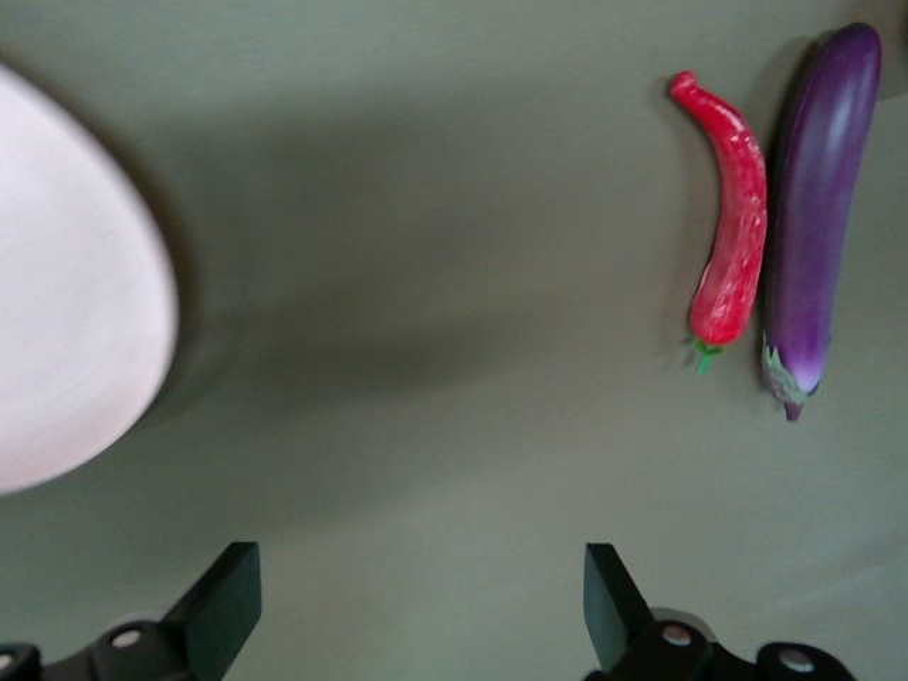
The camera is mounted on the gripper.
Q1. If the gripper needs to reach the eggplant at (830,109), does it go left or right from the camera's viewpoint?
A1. right

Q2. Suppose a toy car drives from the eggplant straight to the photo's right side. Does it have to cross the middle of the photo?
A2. no

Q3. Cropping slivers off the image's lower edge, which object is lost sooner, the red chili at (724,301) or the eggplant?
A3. the red chili

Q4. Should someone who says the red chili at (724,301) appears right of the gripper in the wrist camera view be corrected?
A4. no

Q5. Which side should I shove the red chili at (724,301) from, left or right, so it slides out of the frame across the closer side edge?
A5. left

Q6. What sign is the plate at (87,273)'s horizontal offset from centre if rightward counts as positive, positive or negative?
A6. negative

